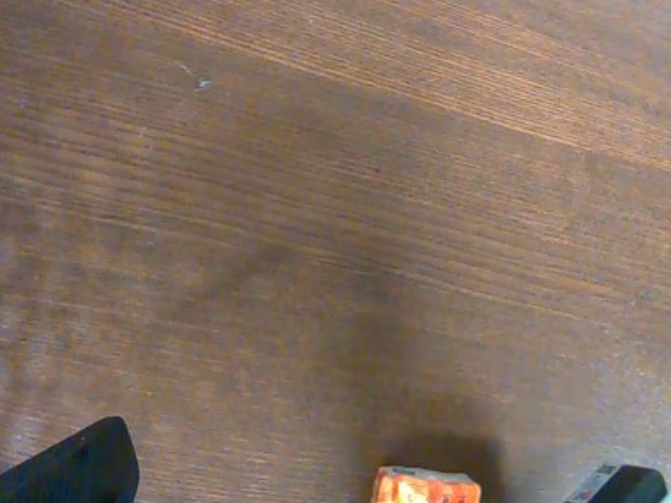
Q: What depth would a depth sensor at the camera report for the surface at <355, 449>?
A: roughly 312 millimeters
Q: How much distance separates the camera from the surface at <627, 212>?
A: roughly 337 millimeters
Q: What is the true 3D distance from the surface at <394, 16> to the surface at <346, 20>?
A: roughly 29 millimeters
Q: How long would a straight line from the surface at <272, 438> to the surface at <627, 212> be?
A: roughly 249 millimeters
